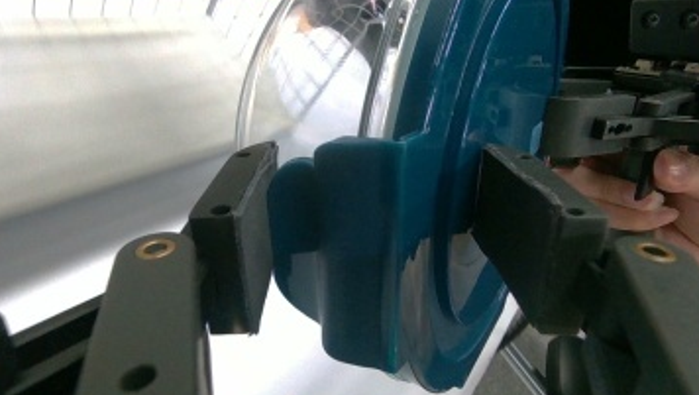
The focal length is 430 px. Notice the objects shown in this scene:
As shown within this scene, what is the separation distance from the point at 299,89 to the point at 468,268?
8.0 centimetres

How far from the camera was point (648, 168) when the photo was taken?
0.709 ft

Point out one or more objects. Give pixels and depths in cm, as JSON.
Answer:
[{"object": "clip", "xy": [362, 236], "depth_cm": 9.3}]

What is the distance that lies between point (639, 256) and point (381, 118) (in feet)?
0.181

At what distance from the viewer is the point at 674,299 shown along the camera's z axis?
6.1cm

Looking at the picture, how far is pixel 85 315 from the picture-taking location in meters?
0.073

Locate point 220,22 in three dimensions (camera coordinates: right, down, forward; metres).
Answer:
(-0.138, -0.187, 0.451)

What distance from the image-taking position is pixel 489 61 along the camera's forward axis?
0.116m

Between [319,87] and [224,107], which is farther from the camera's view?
[224,107]

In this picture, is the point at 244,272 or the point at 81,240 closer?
the point at 244,272

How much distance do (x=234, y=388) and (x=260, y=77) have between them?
20.2 centimetres

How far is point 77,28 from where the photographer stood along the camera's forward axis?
0.339 m

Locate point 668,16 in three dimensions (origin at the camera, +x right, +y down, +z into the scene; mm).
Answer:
(165, -94, 216)

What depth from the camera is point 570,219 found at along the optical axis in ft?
0.257

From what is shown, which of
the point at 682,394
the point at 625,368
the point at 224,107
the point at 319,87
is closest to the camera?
the point at 682,394

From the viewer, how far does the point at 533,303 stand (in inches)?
3.50

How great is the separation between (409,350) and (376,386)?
9.70 inches

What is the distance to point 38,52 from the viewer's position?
308 millimetres
